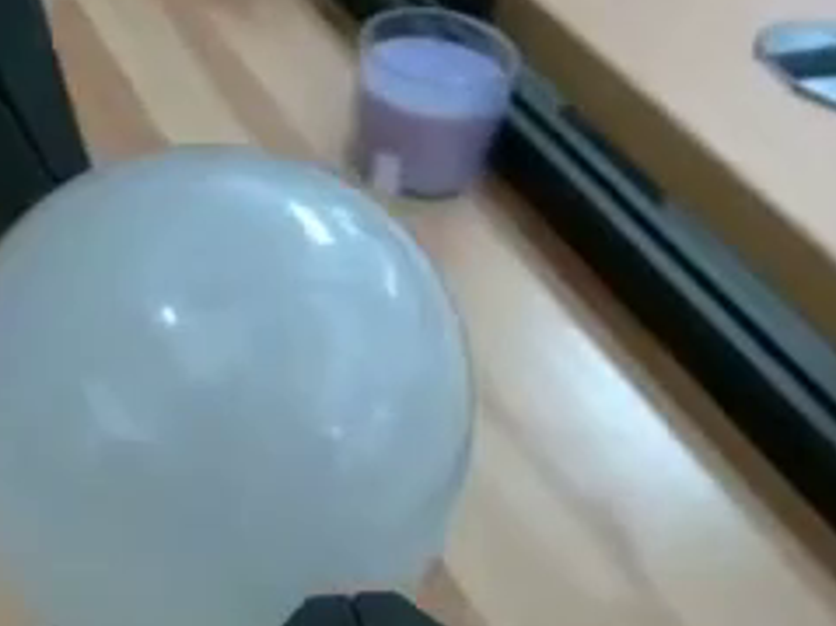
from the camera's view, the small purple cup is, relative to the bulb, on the right.
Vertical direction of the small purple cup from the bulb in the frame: up
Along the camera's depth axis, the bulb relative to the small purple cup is closer.
